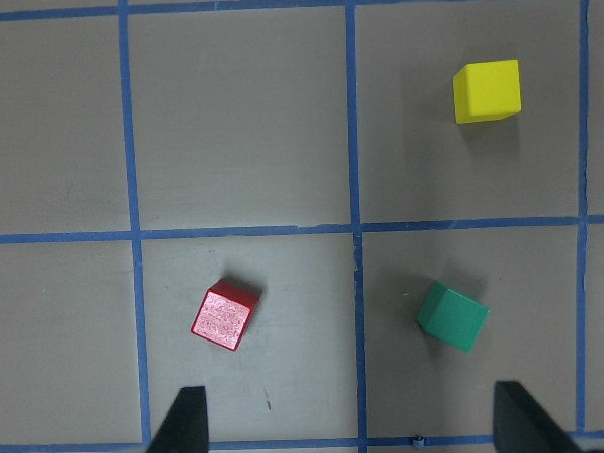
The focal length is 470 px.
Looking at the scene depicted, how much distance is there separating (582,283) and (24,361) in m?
0.619

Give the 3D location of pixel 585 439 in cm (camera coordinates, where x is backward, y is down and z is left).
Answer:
(-51.2, 23.6, -31.4)

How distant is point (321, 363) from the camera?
0.517m

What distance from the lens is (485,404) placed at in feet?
1.685

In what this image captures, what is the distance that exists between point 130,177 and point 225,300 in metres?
0.173

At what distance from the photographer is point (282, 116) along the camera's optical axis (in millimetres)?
498

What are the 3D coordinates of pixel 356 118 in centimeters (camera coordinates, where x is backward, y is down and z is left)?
(-49.6, -11.5, -5.8)

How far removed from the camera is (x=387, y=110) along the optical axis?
494 millimetres

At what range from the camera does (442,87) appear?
49.0cm

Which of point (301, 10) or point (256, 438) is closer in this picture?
point (301, 10)

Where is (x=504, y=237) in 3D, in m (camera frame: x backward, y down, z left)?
(-0.499, 0.012, -0.217)

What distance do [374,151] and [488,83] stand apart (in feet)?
0.421

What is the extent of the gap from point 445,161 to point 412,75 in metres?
0.097

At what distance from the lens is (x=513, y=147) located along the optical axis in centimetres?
49.2

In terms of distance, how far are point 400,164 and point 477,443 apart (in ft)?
1.051

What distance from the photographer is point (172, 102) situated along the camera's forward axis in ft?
1.645

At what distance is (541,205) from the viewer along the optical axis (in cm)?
49.6

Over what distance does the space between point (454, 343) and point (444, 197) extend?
0.497ft

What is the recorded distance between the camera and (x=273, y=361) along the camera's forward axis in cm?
51.9
